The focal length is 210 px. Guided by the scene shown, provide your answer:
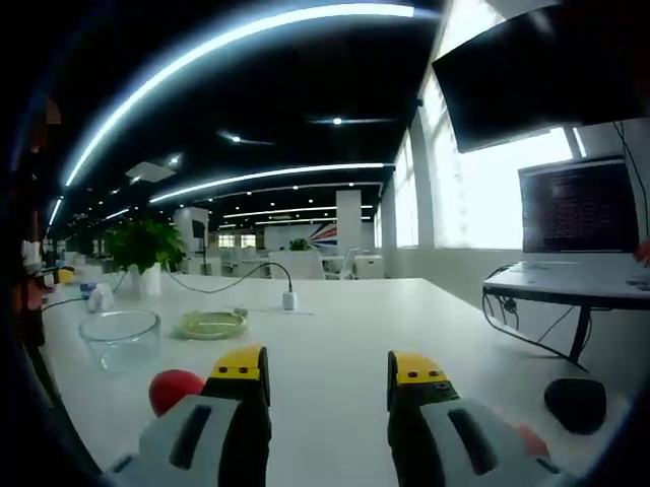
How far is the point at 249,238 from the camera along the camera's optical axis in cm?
498.7

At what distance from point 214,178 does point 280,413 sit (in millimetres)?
5070

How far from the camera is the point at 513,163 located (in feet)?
2.44

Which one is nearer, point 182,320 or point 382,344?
point 382,344

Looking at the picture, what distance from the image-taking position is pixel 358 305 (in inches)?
24.91

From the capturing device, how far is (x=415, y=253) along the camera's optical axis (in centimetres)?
274.4

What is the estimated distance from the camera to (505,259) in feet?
2.94

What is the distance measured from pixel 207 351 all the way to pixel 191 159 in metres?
4.32

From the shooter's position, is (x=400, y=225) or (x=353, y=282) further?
(x=400, y=225)

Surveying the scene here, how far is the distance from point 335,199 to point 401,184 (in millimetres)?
2092

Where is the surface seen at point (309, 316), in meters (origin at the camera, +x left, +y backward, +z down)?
(0.076, -0.540, 0.170)

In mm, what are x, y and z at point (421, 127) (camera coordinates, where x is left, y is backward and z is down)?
(-975, -2070, -1445)

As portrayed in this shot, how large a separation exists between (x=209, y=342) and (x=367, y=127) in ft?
11.35

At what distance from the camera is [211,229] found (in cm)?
484.0

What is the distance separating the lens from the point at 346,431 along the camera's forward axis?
149mm

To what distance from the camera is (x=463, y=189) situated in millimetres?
1354

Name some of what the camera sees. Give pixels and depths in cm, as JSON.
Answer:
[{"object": "white table", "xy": [335, 335], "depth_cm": 40.7}, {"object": "white plug", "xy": [289, 299], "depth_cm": 57.6}]
